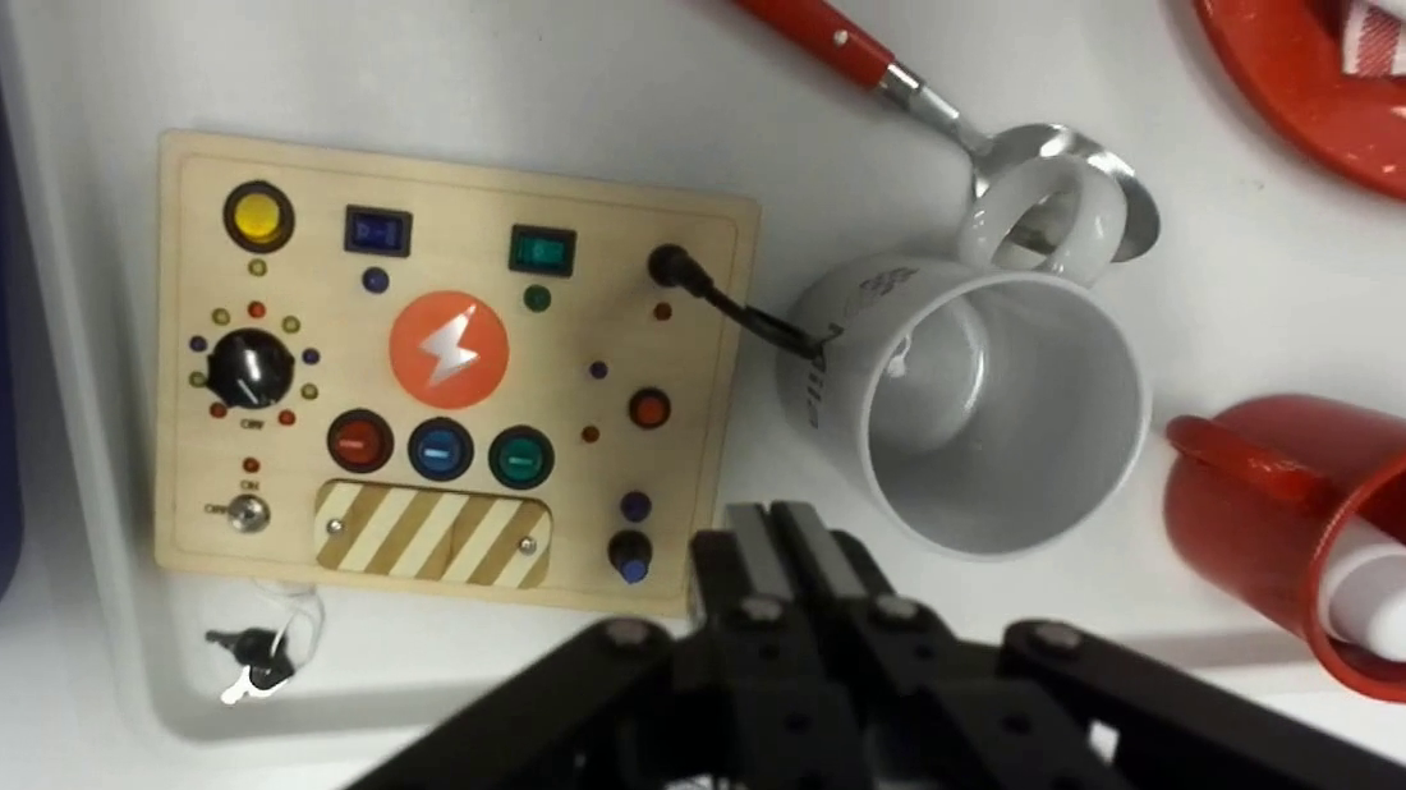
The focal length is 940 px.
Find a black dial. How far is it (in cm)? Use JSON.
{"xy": [251, 367], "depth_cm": 30.8}
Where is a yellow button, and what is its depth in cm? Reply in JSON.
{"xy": [258, 216], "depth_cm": 30.0}
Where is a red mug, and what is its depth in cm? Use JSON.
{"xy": [1259, 499], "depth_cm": 30.6}
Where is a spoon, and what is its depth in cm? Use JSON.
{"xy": [931, 108], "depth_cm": 31.8}
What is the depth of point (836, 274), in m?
0.328
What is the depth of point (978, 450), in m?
0.327
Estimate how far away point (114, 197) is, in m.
0.323
